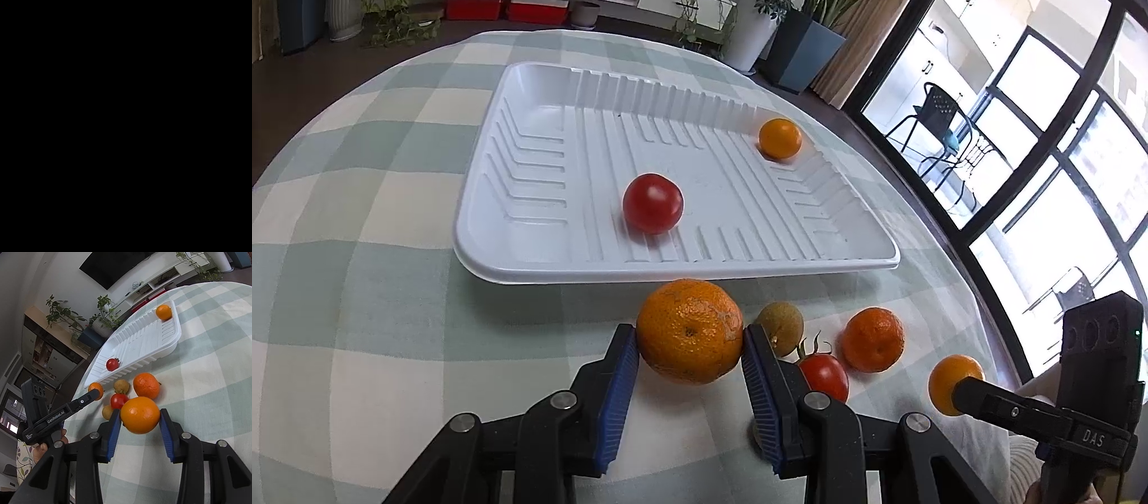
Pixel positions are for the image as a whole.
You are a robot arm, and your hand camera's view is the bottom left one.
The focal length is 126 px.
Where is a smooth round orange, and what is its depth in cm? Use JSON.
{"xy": [140, 415], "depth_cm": 9.7}
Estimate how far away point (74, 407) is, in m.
0.166
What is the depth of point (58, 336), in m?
2.230
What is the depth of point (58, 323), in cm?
215.3
